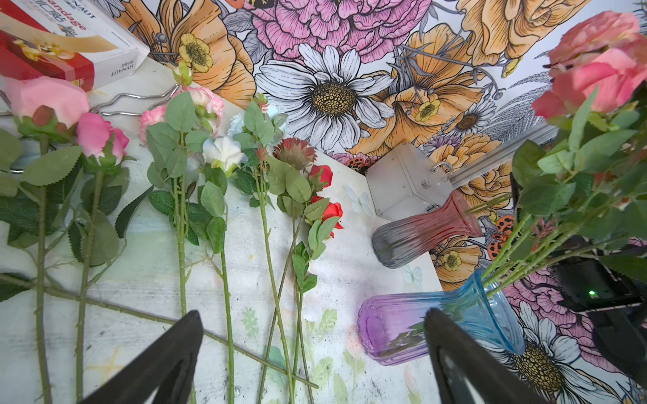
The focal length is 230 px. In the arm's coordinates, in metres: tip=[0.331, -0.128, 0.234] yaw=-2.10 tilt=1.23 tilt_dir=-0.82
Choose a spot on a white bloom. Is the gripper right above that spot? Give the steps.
White bloom: pixel (223, 153)
Where the gripper would land: (176, 359)
Offset right in the picture ≈ -0.029 m (as if seen from straight overhead; perspective puts the point's pixel right of the landing spot)
Offset up in the picture ≈ 0.239 m
Picture right, in the arm's axes = (cos(yaw), sin(yaw)) = (cos(-2.10), sin(-2.10)) = (-0.505, -0.863)
Picture up, in the arm's axes = (-sin(yaw), cos(yaw)) = (0.863, -0.505)
Move = offset right × picture right + offset up × picture up = -0.029 × (-0.505, -0.863) + 0.239 × (0.863, -0.505) = (0.221, -0.096) m
New position = tip + move = (0.331, -0.128) + (0.221, -0.096) = (0.552, -0.224) m
Distance to move = √(0.221² + (-0.096)²) = 0.241 m
Lined up (within 0.02 m)? 0.241 ≥ 0.02, so no
